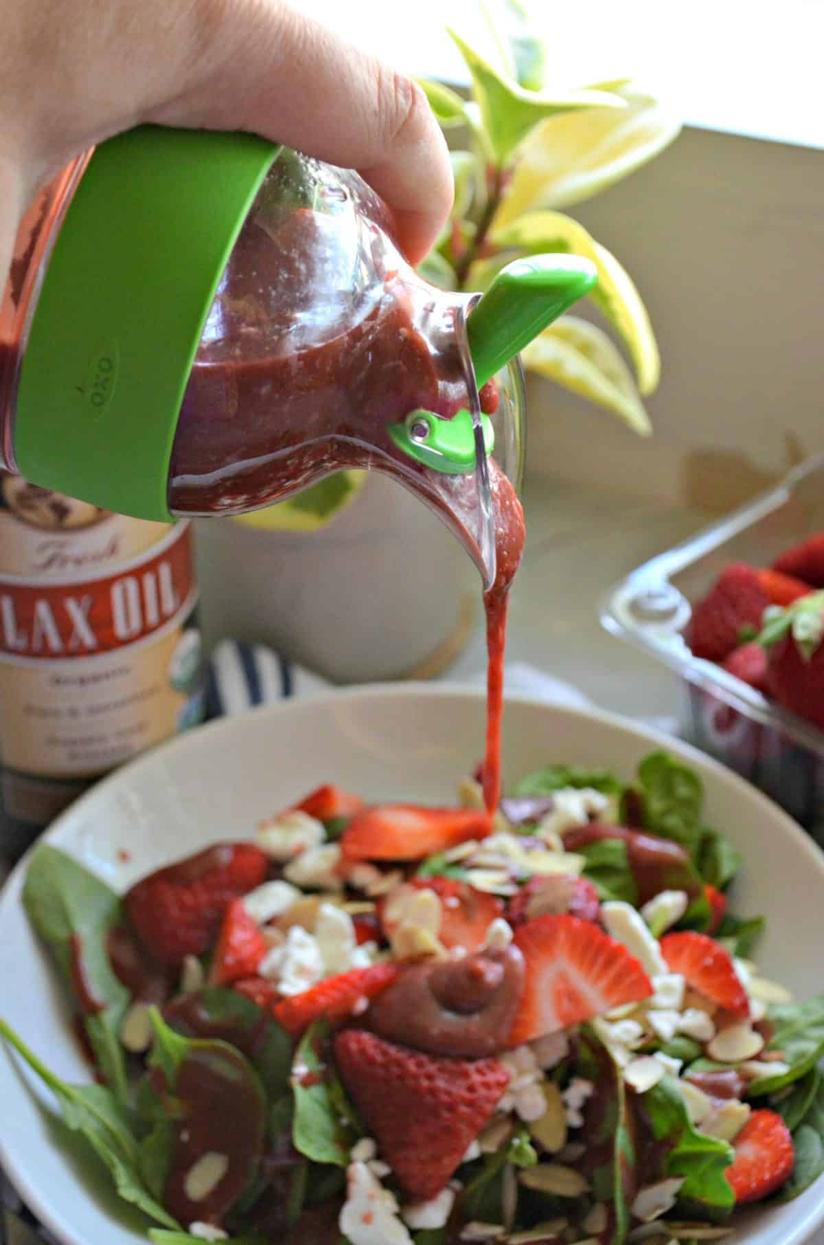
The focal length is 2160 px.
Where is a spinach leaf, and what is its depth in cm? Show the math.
Location: (82, 947)
Opposite edges: (45, 843), (125, 1099)
Size in the image = sqrt((125 - 45)^2 + (1099 - 843)^2) = 268 px
Real size ≈ 5.3 cm
Depth = focal length * real size / size in the image = 2160 * 5.3 / 268 = 42.7 cm
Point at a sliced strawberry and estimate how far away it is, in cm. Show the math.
Location: (418, 1105)
Opposite edges: (338, 1033), (465, 1149)
Size in the image = sqrt((465 - 338)^2 + (1149 - 1033)^2) = 172 px
Real size ≈ 3.1 cm
Depth = focal length * real size / size in the image = 2160 * 3.1 / 172 = 38.9 cm
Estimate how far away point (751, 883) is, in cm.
44.7
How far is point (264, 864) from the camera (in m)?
0.442
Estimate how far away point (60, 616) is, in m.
0.445
